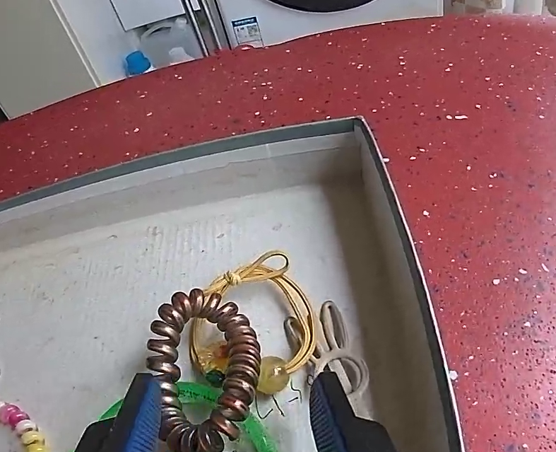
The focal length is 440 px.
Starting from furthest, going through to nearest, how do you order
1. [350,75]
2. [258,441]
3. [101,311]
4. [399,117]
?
[350,75] > [399,117] > [101,311] > [258,441]

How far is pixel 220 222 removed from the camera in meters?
0.205

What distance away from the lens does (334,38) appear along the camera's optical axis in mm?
305

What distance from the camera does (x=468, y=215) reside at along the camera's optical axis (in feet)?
0.615

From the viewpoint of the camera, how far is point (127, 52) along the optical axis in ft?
3.508

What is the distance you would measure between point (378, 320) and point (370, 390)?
1.10 inches

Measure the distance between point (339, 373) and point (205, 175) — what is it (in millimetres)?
109

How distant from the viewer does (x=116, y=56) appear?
991 mm

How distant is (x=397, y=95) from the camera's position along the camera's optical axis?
25.0 centimetres

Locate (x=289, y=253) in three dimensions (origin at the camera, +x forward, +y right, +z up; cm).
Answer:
(18.7, 0.5, -1.2)

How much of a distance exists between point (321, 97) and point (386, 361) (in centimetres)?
16.9

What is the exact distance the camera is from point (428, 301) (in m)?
0.126

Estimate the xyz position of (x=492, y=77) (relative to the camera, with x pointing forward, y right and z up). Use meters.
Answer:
(0.249, 0.141, 0.100)

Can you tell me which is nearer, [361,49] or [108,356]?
[108,356]

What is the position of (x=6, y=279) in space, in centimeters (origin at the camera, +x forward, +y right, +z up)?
(21.1, -15.3, -2.7)

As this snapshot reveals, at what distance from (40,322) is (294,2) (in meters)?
1.045

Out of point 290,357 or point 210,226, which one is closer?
point 290,357

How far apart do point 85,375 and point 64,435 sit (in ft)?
0.092

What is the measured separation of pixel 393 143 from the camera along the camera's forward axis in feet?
0.732

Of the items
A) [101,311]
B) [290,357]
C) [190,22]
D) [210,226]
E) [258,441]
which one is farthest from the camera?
[190,22]

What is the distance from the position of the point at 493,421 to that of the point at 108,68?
1.026m

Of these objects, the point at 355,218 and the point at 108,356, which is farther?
the point at 355,218

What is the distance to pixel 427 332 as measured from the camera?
12.5 centimetres
